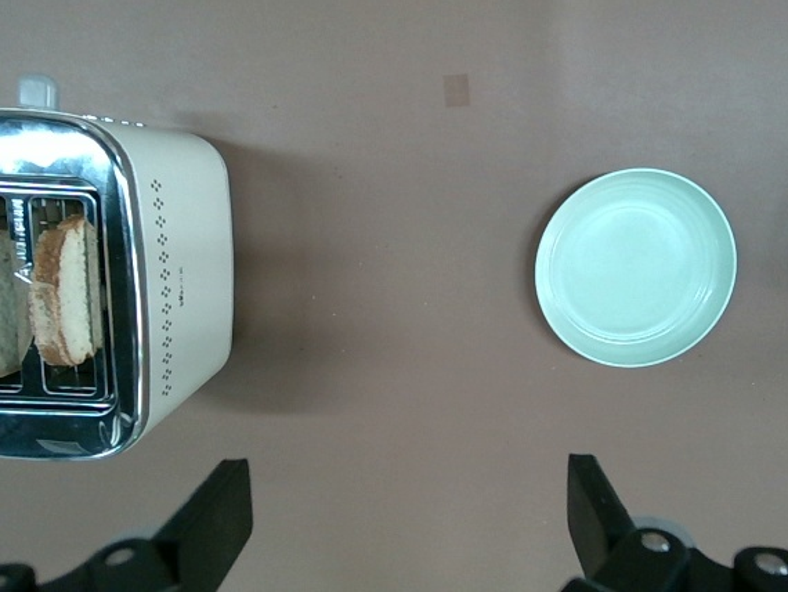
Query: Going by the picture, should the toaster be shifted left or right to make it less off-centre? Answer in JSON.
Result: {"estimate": "right"}
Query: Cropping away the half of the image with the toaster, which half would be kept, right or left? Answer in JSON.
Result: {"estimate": "right"}
